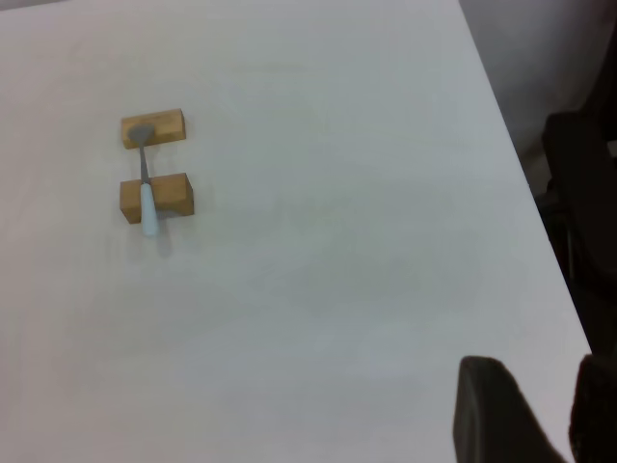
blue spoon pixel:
(146, 197)
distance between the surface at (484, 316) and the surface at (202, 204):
0.28 meters
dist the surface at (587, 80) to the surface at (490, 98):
0.53 meters
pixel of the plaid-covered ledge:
not visible
